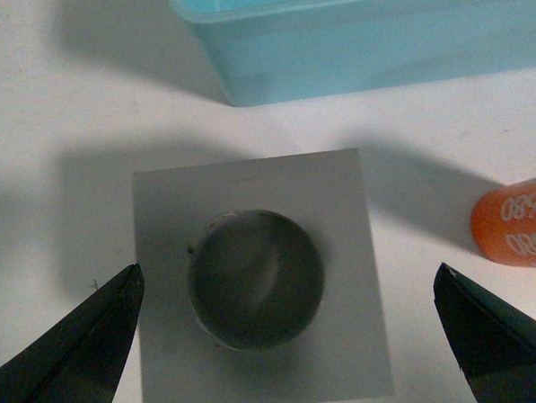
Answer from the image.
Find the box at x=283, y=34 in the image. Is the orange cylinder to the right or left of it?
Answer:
right
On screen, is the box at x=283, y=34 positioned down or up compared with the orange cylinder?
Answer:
up
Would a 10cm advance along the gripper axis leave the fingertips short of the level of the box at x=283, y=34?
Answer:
no
